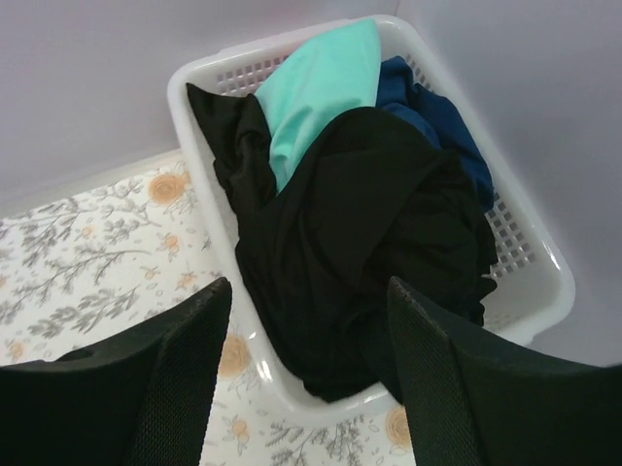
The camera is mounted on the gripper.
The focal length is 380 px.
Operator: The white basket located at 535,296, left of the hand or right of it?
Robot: It's right for the white basket located at 535,296.
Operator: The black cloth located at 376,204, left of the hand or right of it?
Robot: It's right for the black cloth located at 376,204.
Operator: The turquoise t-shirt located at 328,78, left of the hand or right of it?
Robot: It's right for the turquoise t-shirt located at 328,78.
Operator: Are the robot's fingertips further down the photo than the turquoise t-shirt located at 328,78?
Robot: Yes.
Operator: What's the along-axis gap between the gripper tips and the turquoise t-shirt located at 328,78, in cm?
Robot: Roughly 23.1 cm.
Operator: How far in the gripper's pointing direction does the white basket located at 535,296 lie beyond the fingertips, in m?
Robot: 0.090 m in the pointing direction.
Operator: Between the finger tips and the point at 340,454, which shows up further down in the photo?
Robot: The point at 340,454 is further down in the photo.
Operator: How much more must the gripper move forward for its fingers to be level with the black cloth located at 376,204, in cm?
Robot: About 9.5 cm, forward only.
